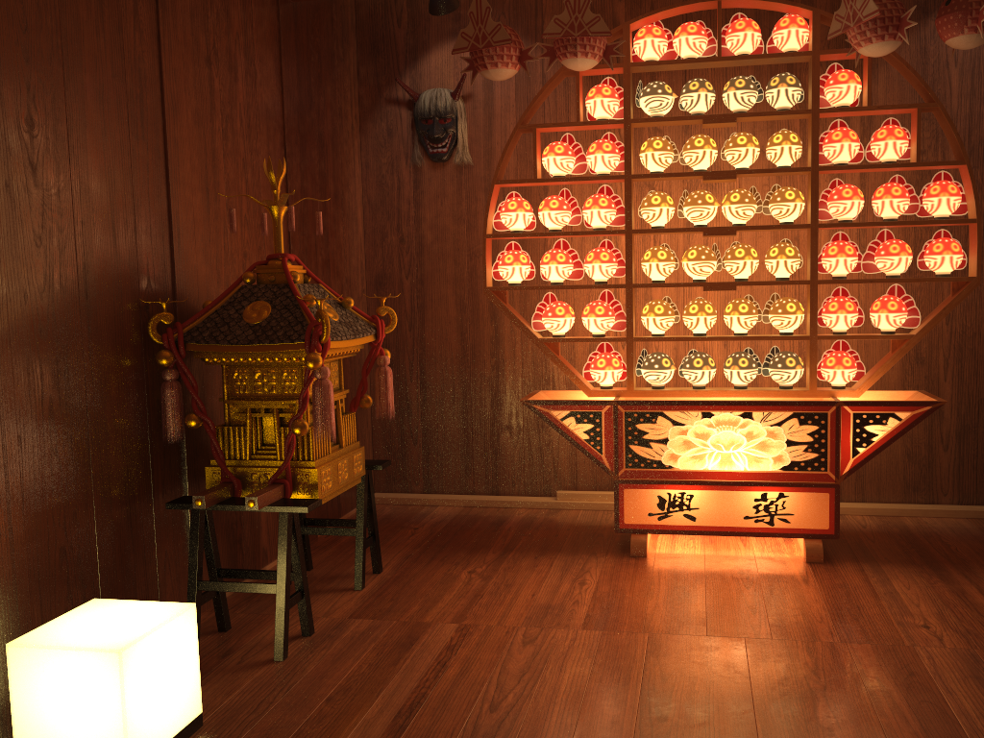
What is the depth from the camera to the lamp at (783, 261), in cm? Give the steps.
Edge pixels: (770, 273), (797, 247)
True size parallel to the image plane: about 15.1 cm
Apparent size = sqrt((797 - 770)^2 + (273 - 247)^2) = 37 px
Focal length: about 850 px
Distance from the camera = focal length * true size / apparent size = 850 * 15.1 / 37 = 346.9 cm
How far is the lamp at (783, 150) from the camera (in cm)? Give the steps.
Edge pixels: (783, 128), (783, 166)
True size parallel to the image plane: about 15.3 cm
Apparent size = 166 - 128 = 38 px
Distance from the camera = focal length * true size / apparent size = 850 * 15.3 / 38 = 342.2 cm
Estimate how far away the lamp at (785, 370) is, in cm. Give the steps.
Edge pixels: (766, 354), (800, 379)
True size parallel to the image plane: about 17.1 cm
Apparent size = sqrt((800 - 766)^2 + (379 - 354)^2) = 42 px
Distance from the camera = focal length * true size / apparent size = 850 * 17.1 / 42 = 346.1 cm
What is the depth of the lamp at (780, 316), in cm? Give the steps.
Edge pixels: (766, 301), (800, 325)
True size parallel to the image plane: about 16.7 cm
Apparent size = sqrt((800 - 766)^2 + (325 - 301)^2) = 42 px
Distance from the camera = focal length * true size / apparent size = 850 * 16.7 / 42 = 338.0 cm
